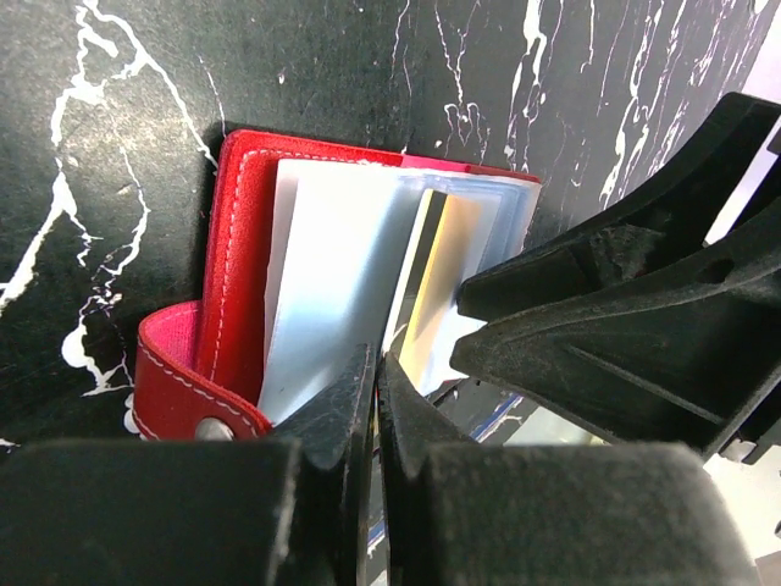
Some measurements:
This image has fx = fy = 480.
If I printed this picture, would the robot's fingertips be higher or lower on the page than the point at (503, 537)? higher
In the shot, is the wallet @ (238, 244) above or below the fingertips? above
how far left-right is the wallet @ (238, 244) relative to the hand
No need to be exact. left 32 millimeters
